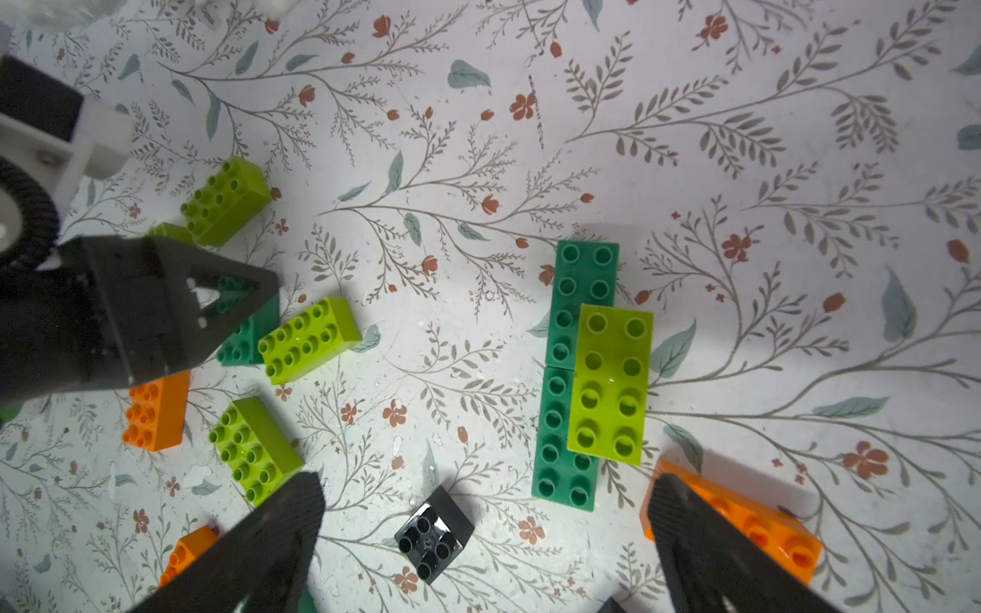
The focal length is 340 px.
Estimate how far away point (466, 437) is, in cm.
21.4
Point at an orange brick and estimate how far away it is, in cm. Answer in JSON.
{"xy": [774, 531], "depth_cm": 15.1}
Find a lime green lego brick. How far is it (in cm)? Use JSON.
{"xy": [614, 330], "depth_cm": 15.7}
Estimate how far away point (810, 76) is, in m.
0.175
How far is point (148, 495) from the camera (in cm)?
28.7
